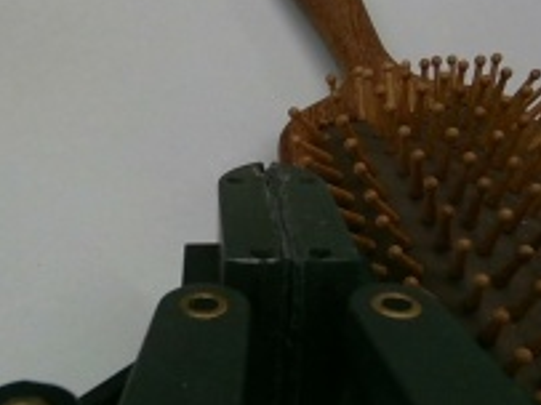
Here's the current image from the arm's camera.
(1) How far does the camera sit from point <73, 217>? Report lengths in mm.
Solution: 167 mm
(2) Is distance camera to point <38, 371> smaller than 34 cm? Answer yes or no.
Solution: yes
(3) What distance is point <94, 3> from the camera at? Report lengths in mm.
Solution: 229 mm
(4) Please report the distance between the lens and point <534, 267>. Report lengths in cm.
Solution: 10.0 cm
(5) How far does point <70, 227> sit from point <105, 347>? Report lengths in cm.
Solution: 3.9 cm
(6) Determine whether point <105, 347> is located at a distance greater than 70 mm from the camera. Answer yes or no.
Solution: yes
